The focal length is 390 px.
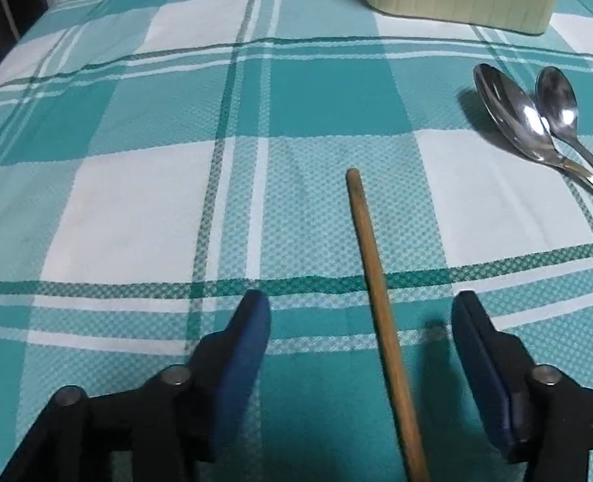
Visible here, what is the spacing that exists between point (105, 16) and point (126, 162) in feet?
0.701

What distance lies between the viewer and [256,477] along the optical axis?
4.22 inches

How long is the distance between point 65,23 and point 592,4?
22.59 inches

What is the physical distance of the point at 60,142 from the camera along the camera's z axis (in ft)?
0.647

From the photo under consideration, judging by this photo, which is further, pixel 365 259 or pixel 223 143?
pixel 223 143

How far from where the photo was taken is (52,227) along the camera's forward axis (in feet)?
0.540

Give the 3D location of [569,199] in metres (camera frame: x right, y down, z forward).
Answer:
(0.129, -0.017, 0.153)

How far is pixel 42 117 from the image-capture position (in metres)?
0.213

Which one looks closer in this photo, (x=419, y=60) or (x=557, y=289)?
(x=557, y=289)

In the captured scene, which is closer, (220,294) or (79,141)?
(220,294)

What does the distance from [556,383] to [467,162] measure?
126 millimetres

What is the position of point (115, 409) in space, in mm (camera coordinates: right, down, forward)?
(-41, 38, 75)

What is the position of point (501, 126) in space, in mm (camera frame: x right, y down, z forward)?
(101, -56, 168)

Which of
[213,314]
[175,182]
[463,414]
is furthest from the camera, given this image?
[175,182]

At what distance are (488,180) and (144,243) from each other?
0.155 metres

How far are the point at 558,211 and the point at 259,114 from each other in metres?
0.156

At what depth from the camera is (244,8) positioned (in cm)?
26.5

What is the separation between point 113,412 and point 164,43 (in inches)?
9.87

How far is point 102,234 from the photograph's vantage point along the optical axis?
0.160m

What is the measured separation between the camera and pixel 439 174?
6.53 inches

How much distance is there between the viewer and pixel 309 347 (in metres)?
0.130

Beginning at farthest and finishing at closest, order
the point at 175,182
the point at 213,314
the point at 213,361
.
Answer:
the point at 175,182 > the point at 213,314 > the point at 213,361

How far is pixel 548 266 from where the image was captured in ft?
0.446
